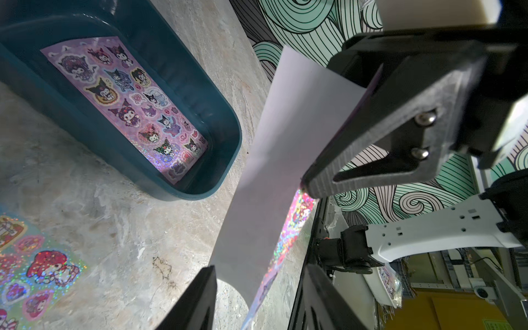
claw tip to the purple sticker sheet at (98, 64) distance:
28.2 cm
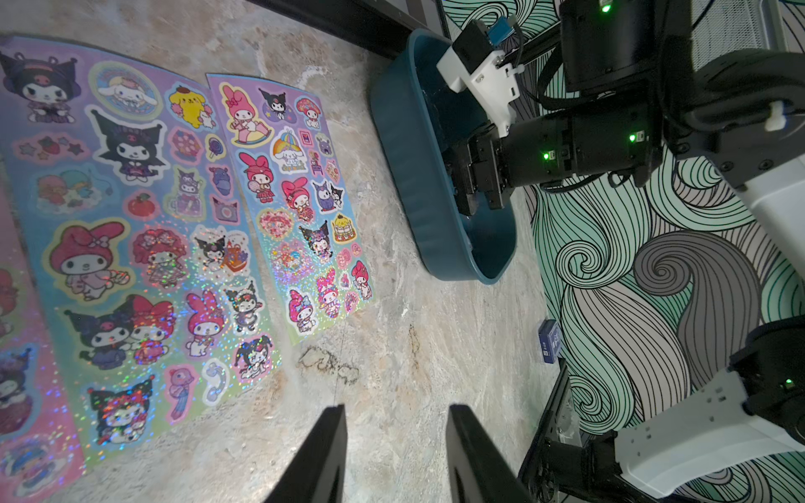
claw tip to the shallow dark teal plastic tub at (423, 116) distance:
23.2 cm
